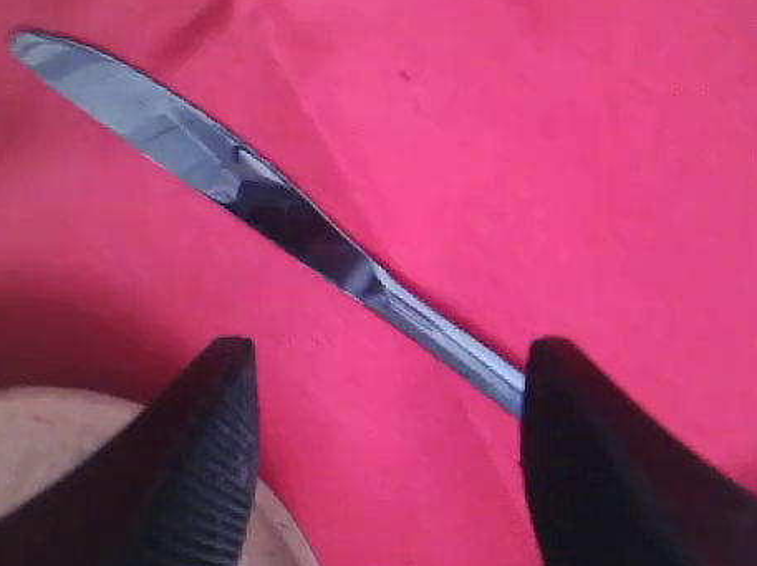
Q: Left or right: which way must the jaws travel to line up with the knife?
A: left
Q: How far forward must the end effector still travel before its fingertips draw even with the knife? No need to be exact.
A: 9 centimetres
